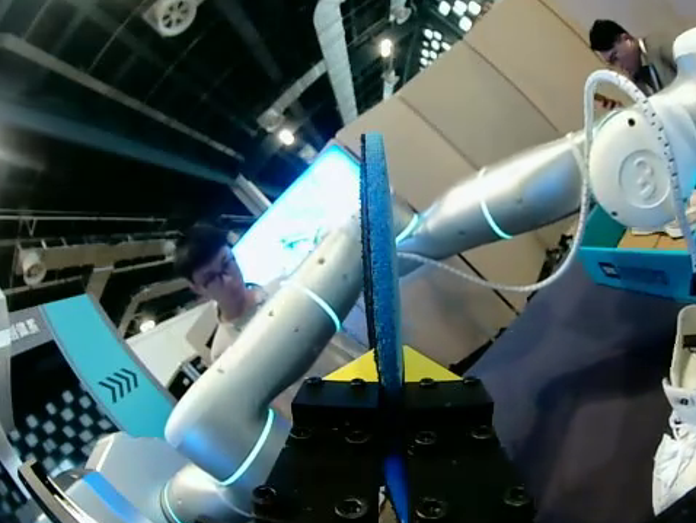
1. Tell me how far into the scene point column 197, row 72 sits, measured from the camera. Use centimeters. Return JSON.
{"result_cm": 364.0}
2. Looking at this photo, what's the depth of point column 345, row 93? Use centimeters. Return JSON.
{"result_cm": 593.6}
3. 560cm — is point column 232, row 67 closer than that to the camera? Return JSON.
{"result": true}
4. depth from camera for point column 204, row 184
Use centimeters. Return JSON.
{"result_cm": 573.3}
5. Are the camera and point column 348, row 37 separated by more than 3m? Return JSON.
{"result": true}
